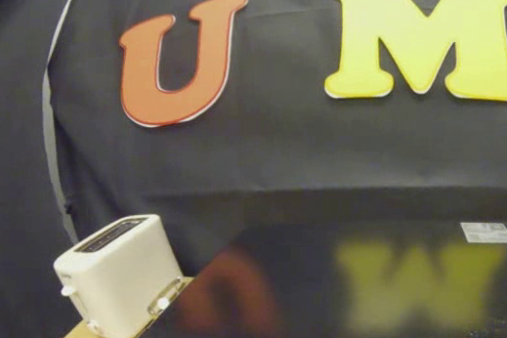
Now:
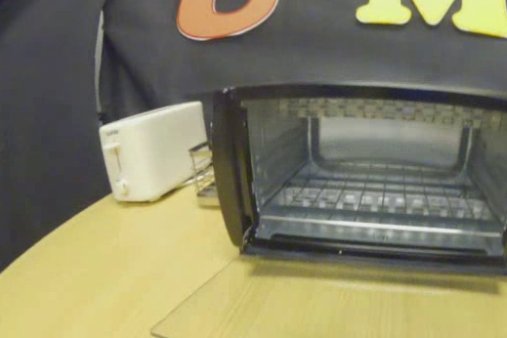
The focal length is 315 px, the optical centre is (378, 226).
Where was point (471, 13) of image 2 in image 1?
[468, 71]
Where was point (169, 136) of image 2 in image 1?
[129, 269]
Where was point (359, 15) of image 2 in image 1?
[329, 87]
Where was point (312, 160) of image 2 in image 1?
hidden
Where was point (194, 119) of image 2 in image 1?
[155, 242]
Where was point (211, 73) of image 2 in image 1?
[168, 171]
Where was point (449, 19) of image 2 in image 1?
[442, 82]
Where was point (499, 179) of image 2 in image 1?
out of view
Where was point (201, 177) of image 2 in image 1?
hidden
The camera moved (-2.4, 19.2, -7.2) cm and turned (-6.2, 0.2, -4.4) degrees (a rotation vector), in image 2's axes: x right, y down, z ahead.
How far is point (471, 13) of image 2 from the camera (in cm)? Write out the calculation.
Same point in image 1: (468, 71)
Lens distortion: too large to triangulate
Depth by eye ≈ 50.5 cm
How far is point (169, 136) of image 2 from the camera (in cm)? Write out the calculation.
Same point in image 1: (129, 269)
Lens distortion: too large to triangulate
Depth by eye ≈ 44.4 cm
